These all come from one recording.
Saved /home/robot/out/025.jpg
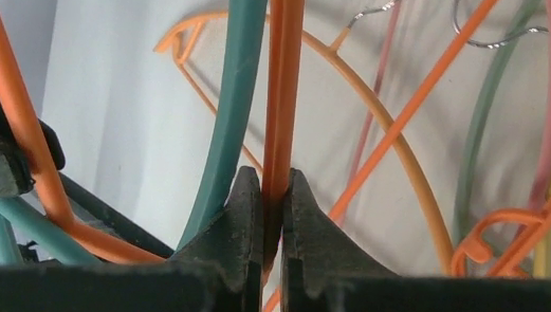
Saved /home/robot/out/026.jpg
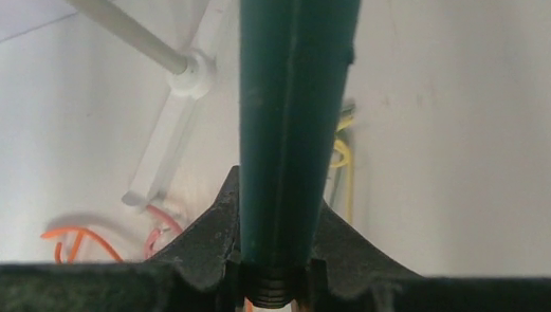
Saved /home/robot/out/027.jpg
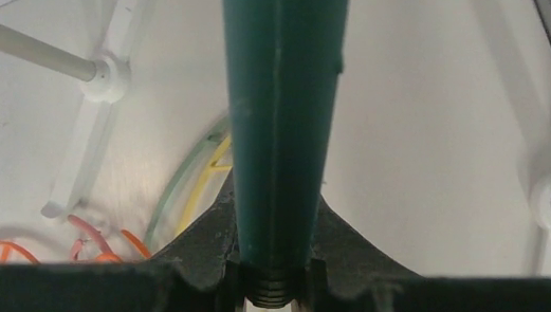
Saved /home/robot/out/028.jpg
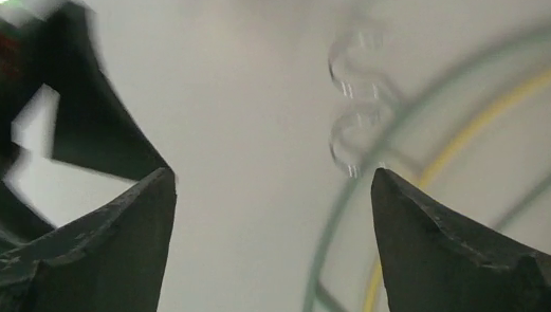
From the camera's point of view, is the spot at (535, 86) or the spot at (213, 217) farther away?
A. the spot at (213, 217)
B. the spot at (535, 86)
A.
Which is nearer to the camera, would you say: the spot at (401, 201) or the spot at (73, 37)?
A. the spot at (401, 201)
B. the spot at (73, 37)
A.
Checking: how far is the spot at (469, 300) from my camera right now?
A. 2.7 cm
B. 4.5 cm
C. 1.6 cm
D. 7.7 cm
D.
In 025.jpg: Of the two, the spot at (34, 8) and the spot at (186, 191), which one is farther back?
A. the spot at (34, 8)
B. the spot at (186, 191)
A.
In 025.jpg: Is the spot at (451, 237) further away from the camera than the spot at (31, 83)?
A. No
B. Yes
A.
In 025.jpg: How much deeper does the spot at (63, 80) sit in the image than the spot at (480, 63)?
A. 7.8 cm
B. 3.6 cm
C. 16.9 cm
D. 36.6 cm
D.
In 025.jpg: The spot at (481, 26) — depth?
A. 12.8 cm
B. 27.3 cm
B.
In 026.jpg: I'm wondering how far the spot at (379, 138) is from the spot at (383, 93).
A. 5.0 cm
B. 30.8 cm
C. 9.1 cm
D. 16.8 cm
A.
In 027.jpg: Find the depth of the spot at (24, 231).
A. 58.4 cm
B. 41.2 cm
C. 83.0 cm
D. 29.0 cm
A.
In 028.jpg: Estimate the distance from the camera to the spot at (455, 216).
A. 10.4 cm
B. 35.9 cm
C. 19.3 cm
A.
